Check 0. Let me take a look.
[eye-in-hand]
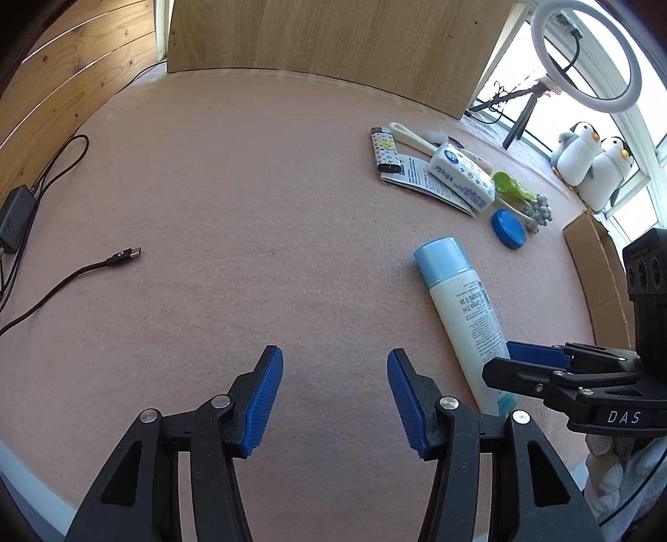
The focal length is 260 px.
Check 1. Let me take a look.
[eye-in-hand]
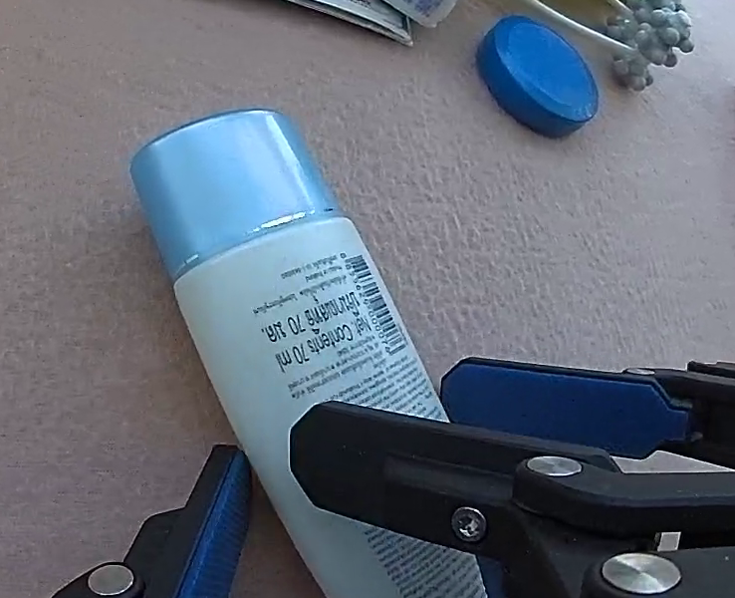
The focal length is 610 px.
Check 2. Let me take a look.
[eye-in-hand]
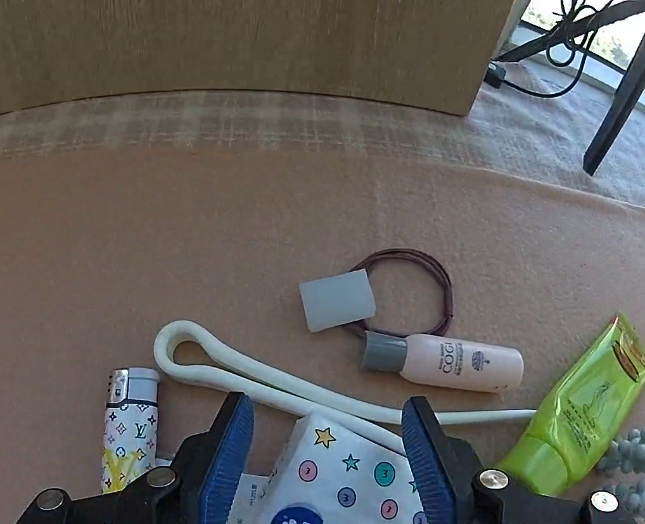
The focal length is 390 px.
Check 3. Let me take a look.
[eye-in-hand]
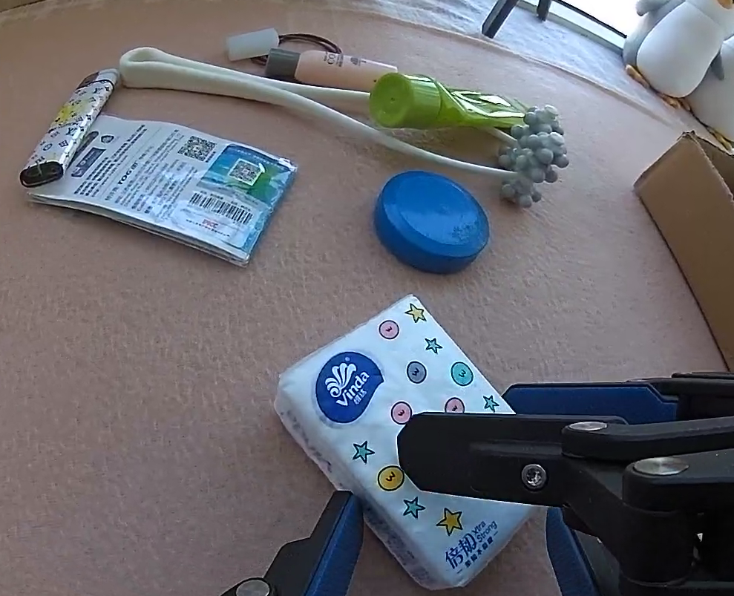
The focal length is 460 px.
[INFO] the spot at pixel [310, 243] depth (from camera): 178 mm.
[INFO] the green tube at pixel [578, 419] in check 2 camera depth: 132 mm.
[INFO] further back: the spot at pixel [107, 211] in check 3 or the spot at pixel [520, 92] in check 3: The spot at pixel [520, 92] in check 3.
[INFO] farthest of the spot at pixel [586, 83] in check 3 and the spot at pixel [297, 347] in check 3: The spot at pixel [586, 83] in check 3.
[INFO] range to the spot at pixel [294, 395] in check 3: 119 mm.
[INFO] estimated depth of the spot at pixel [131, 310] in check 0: 126 mm.
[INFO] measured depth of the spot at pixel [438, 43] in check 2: 203 mm.
